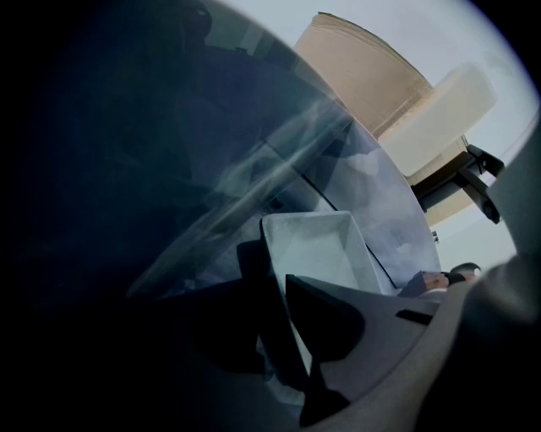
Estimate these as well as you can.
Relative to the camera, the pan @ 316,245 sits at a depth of 166 mm.
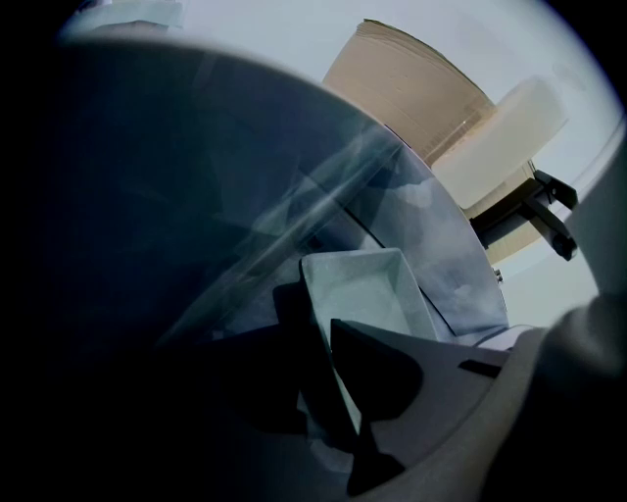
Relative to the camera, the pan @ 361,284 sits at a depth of 174 mm.
